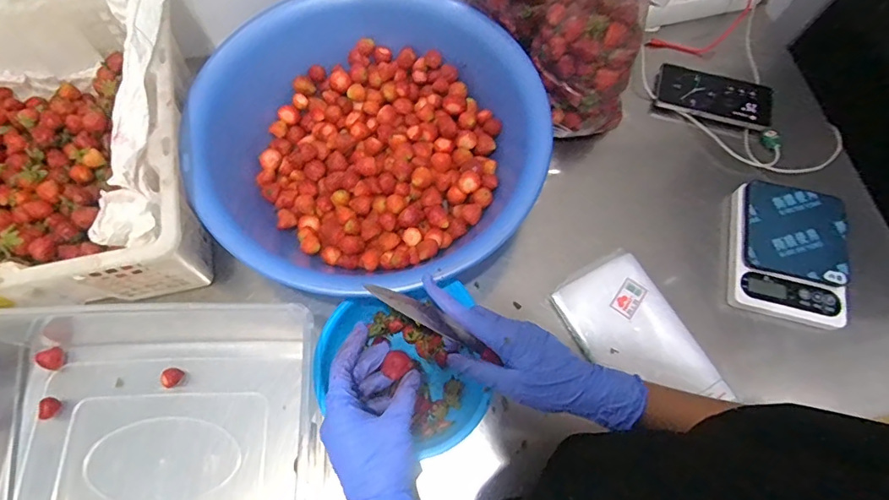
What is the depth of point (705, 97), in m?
0.709
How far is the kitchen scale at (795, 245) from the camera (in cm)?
62.6
